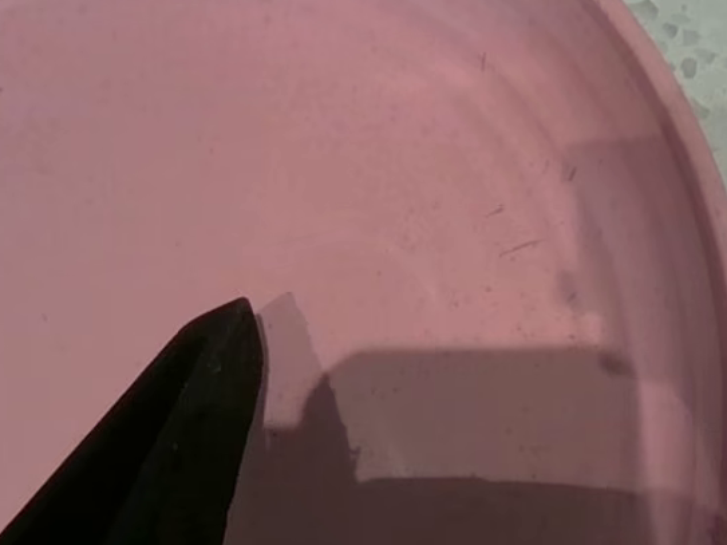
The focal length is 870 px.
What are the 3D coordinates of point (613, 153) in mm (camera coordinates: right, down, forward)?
(38, -18, 129)

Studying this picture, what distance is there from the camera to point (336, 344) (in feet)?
0.461

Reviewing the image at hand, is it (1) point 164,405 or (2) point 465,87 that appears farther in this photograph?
(2) point 465,87

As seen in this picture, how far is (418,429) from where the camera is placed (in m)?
0.132

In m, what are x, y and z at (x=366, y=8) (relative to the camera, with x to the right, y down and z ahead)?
(0.001, -0.044, 0.155)

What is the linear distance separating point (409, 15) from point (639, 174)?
50 millimetres

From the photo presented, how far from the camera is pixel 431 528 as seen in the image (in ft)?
0.415

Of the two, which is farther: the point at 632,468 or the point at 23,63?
the point at 23,63

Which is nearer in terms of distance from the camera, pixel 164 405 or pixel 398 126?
pixel 164 405

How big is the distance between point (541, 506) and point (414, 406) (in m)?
0.025

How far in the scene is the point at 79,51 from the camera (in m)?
0.172

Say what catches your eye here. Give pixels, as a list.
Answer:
- pink plate [134, 200]

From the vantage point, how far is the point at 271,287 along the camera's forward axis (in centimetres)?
14.7

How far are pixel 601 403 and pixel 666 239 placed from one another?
2.6cm

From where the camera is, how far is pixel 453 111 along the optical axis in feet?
0.480

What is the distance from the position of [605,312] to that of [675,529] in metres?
0.034

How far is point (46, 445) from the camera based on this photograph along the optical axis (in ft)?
0.488

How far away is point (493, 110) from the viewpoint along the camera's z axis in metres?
0.143
